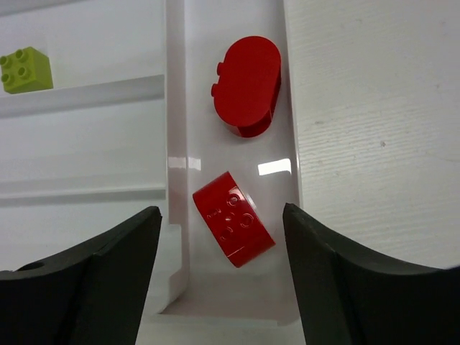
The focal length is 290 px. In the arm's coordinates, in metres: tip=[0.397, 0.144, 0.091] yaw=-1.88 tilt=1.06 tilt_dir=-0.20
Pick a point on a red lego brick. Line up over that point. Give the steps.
Red lego brick: at (233, 223)
Going straight down, the gripper lands at: (235, 214)
Offset right in the picture: about -0.001 m
Offset up in the picture: about -0.006 m
Picture right, in the arm's axes = (cos(yaw), sin(yaw)) = (cos(-1.88), sin(-1.88)) = (-0.304, -0.953)
Picture up, in the arm's axes = (-sin(yaw), cos(yaw)) = (0.953, -0.304)
Move = offset right * picture right + offset up * picture up = -0.001 * (-0.304, -0.953) + (-0.006) * (0.953, -0.304) = (-0.005, 0.003) m
New position = tip + move = (0.397, 0.144) + (-0.005, 0.003) = (0.392, 0.147) m
Length of the move = sqrt((-0.005)^2 + 0.003^2) = 0.006 m
Already lined up (within 0.02 m)? 0.006 < 0.02, so yes
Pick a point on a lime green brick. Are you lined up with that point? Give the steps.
Lime green brick: at (26, 70)
Going straight down, the gripper lands at: (235, 214)
Offset right in the picture: about -0.170 m
Offset up in the picture: about 0.119 m
Picture right, in the arm's axes = (cos(yaw), sin(yaw)) = (cos(-1.88), sin(-1.88)) = (-0.304, -0.953)
Picture up, in the arm's axes = (-sin(yaw), cos(yaw)) = (0.953, -0.304)
Move = offset right * picture right + offset up * picture up = -0.170 * (-0.304, -0.953) + 0.119 * (0.953, -0.304) = (0.165, 0.126) m
New position = tip + move = (0.397, 0.144) + (0.165, 0.126) = (0.562, 0.270) m
Length of the move = sqrt(0.165^2 + 0.126^2) = 0.208 m
Lined up (within 0.02 m)? 0.208 >= 0.02, so no
